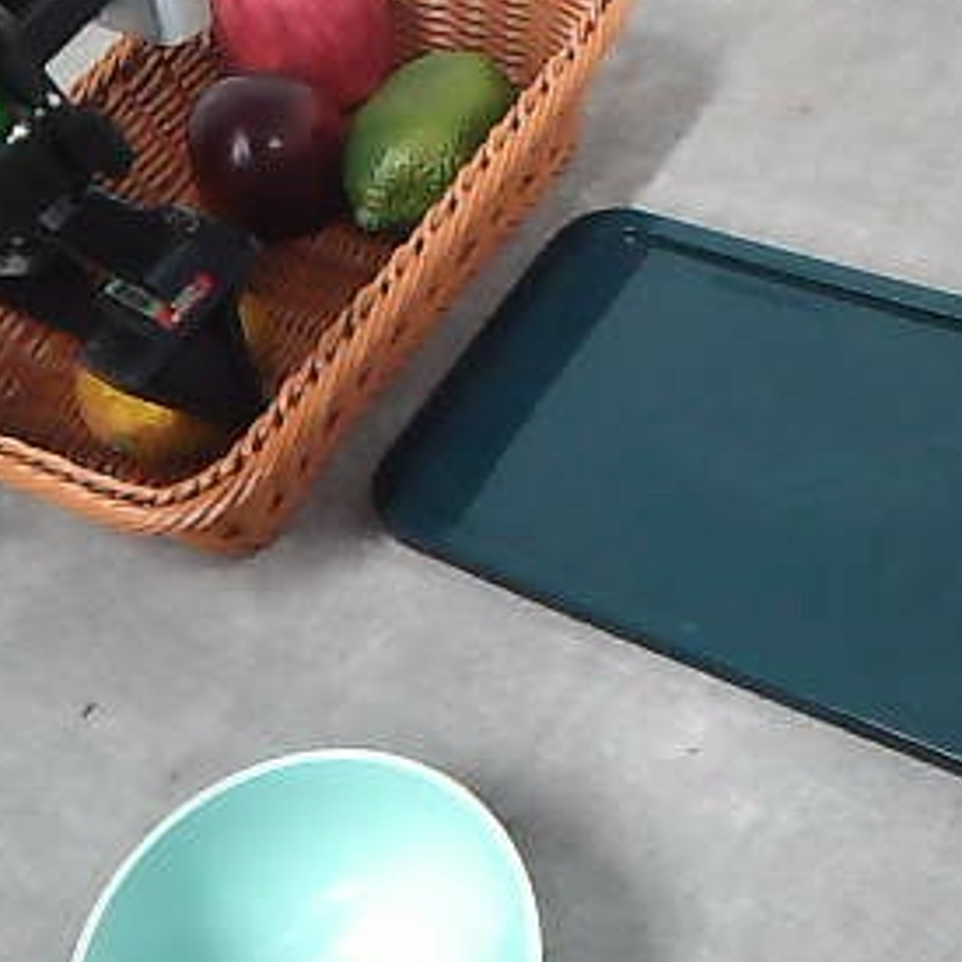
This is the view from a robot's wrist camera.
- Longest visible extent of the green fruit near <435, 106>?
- Estimated 7.4cm.
